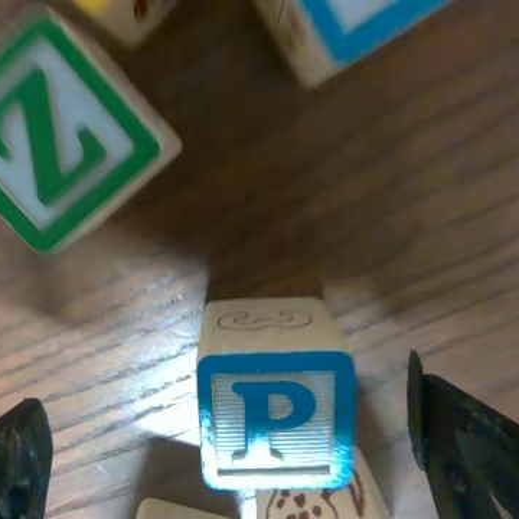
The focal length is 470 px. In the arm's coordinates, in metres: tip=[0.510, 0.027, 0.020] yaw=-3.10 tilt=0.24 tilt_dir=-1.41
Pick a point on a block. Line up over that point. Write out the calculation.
Block: at (274, 361)
Going straight down, the gripper lands at: (216, 429)
Error right in the picture ~ 0.011 m
Error up in the picture ~ 0.018 m
Picture right, in the arm's axes = (cos(yaw), sin(yaw)) = (cos(-3.10), sin(-3.10)) = (-0.999, -0.042)
Picture up, in the arm's axes = (-sin(yaw), cos(yaw)) = (0.042, -0.999)
Move = error right * picture right + error up * picture up = 0.011 * (-0.999, -0.042) + 0.018 * (0.042, -0.999) = (-0.010, -0.018) m
Goal = tip + move = (0.510, 0.027) + (-0.010, -0.018) = (0.500, 0.009) m
Length of the move = sqrt((-0.010)**2 + (-0.018)**2) = 0.021 m
Lined up before the move (within 0.02 m)? 0.021 >= 0.02, so no
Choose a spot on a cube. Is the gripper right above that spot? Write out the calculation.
Cube: at (329, 30)
Going straight down, the gripper lands at: (216, 429)
Error right in the picture ~ 0.018 m
Error up in the picture ~ 0.074 m
Picture right, in the arm's axes = (cos(yaw), sin(yaw)) = (cos(-3.10), sin(-3.10)) = (-0.999, -0.042)
Picture up, in the arm's axes = (-sin(yaw), cos(yaw)) = (0.042, -0.999)
Move = error right * picture right + error up * picture up = 0.018 * (-0.999, -0.042) + 0.074 * (0.042, -0.999) = (-0.015, -0.075) m
Goal = tip + move = (0.510, 0.027) + (-0.015, -0.075) = (0.495, -0.048) m
Length of the move = sqrt((-0.015)**2 + (-0.075)**2) = 0.076 m
Lined up (within 0.02 m)? 0.076 >= 0.02, so no
